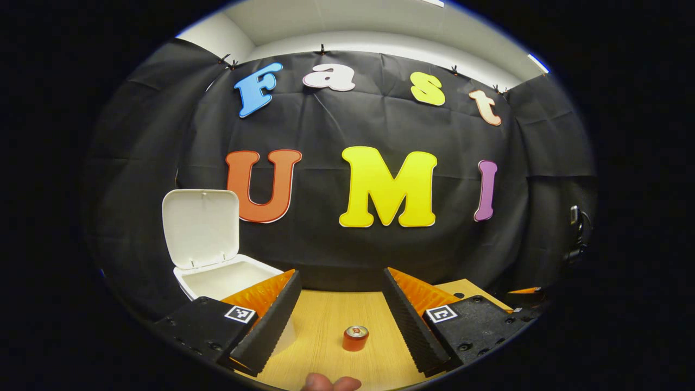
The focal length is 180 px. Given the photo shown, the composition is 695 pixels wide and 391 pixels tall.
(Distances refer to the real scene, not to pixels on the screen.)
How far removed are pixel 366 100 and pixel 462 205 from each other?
1.975 ft

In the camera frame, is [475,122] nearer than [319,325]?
No

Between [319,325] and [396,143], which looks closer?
[319,325]

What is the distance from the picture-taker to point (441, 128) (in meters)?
0.576

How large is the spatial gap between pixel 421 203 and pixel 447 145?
295 mm

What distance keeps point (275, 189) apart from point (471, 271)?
0.950m

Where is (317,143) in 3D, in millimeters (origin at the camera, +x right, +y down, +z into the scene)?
(-99, -227, 578)

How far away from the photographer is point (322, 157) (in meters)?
0.572

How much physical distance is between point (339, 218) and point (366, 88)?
2.009 ft

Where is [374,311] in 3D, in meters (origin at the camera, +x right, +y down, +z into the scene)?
(0.102, 0.446, 0.490)

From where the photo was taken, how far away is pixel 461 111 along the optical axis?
589mm

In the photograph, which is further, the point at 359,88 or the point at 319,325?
the point at 359,88

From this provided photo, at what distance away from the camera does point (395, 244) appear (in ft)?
1.832

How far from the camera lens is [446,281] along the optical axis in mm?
614

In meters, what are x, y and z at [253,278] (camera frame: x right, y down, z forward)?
(-0.220, 0.211, 0.333)

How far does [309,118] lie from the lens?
58.1 cm

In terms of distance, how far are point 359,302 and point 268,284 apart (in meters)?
0.584

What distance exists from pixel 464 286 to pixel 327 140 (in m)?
0.925

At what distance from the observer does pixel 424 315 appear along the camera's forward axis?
62mm

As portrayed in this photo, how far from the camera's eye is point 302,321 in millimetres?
416

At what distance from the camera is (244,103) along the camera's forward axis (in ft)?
1.807
